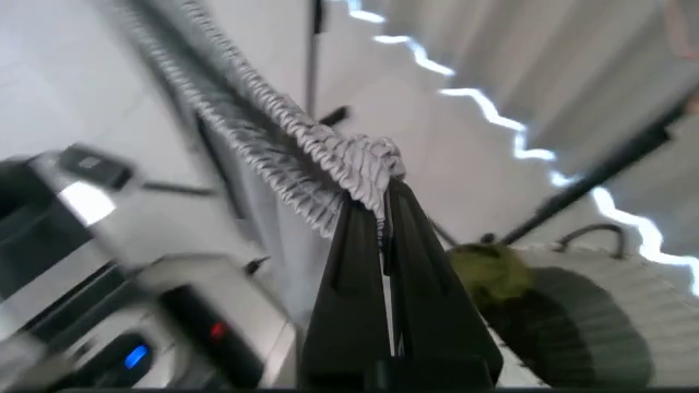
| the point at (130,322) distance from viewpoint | 48.8 cm. |
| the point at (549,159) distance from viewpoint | 141.6 cm. |
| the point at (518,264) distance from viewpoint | 64.7 cm. |
